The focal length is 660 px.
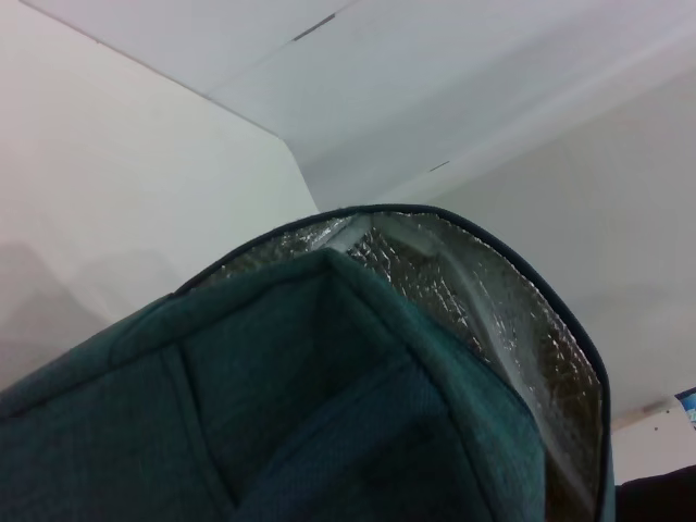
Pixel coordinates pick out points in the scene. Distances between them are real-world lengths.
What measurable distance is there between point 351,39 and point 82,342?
42.4 cm

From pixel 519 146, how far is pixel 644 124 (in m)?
0.280

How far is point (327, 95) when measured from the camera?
0.747 m

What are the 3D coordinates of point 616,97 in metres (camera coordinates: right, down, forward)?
(0.540, -0.329, 1.316)

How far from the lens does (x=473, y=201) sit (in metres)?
1.499

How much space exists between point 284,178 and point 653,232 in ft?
3.246

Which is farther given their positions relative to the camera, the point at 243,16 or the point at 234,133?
the point at 234,133

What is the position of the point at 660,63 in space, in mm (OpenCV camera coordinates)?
(576, -363, 1208)

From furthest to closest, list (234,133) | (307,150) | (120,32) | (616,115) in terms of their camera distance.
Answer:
(616,115), (307,150), (234,133), (120,32)

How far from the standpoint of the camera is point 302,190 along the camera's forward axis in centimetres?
82.4

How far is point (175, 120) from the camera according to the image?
0.559 m

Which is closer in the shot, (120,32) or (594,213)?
(120,32)

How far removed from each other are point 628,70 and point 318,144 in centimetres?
61.1

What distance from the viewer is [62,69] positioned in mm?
429

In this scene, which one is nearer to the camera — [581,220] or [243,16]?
[243,16]

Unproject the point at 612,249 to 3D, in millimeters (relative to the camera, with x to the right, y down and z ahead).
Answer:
(590, -32, 1453)

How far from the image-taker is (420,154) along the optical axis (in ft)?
3.688

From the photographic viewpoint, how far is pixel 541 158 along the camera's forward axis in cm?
146.4

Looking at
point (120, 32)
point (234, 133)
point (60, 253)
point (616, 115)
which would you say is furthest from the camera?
point (616, 115)

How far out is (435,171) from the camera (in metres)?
1.279

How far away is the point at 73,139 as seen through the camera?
0.405 meters

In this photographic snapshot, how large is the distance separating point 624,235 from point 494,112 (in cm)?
56.1

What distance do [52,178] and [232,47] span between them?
0.254 m
